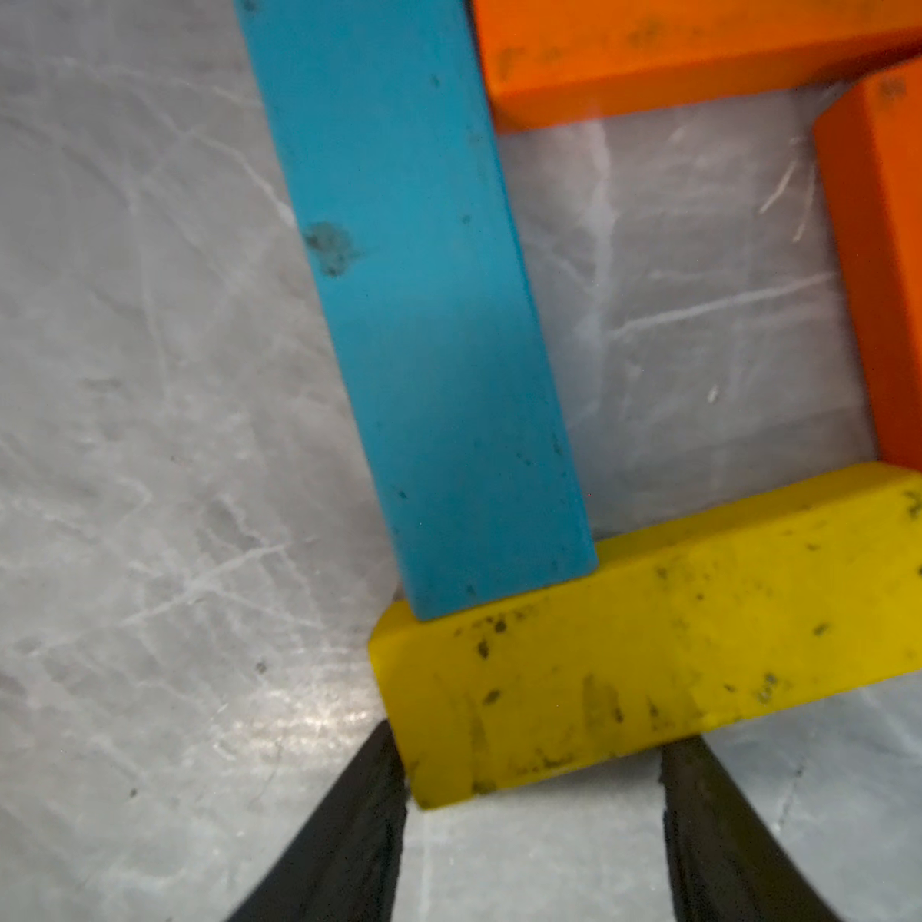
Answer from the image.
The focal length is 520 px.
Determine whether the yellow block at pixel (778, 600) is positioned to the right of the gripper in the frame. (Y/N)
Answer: Y
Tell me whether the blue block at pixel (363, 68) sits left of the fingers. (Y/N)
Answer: Y
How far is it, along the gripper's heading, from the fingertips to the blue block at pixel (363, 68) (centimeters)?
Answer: 2.1 cm or so.
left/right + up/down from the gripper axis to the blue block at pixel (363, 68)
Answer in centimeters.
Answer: The gripper should go 2.4 cm left and 10.0 cm up.
